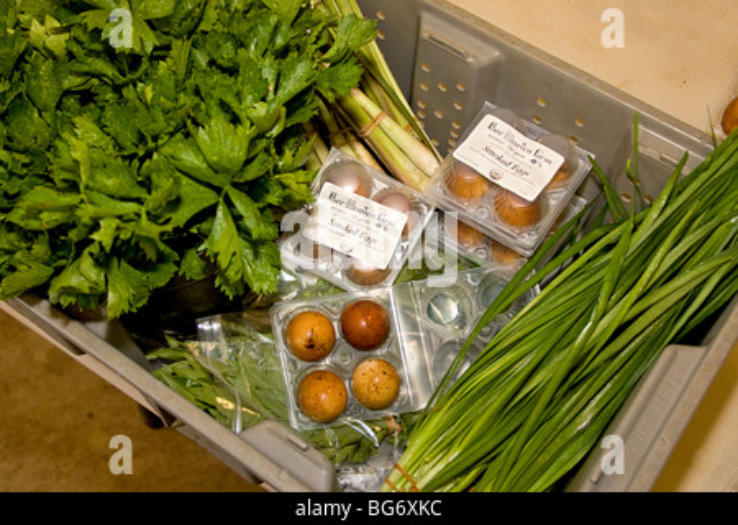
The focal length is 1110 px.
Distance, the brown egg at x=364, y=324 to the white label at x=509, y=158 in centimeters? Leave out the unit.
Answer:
18.8
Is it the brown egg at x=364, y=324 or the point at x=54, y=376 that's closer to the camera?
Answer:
brown egg at x=364, y=324
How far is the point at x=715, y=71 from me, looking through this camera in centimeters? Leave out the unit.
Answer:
102.4
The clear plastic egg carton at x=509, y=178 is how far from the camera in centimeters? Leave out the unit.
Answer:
94.2
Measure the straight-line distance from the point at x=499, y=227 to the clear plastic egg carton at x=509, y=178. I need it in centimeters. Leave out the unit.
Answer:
4.3
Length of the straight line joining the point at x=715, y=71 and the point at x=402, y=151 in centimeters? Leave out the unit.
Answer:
29.9
